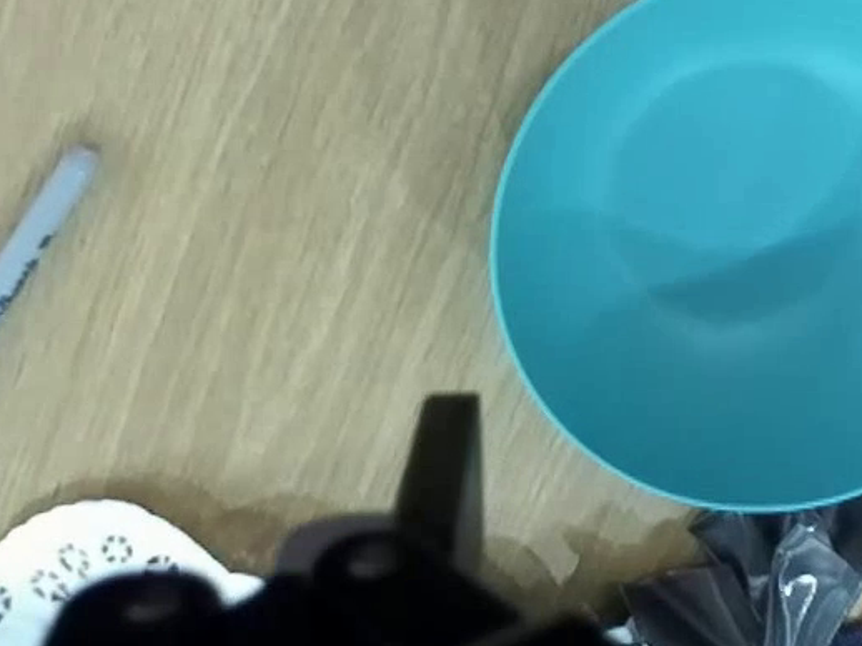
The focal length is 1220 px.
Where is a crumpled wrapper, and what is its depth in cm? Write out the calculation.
Location: (767, 596)
Opposite edges: (695, 522), (844, 625)
Span in pixels = √((844 − 695)² + (625 − 522)²) = 181 px
True span ≈ 6.5 cm
Distance from the camera = focal length × true span / span in pixels = 1220 × 6.5 / 181 = 43.8 cm
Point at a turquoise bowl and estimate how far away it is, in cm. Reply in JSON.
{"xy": [782, 230], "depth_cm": 43.4}
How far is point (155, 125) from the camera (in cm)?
38.6
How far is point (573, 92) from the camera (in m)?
0.385
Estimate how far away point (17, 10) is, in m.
0.368
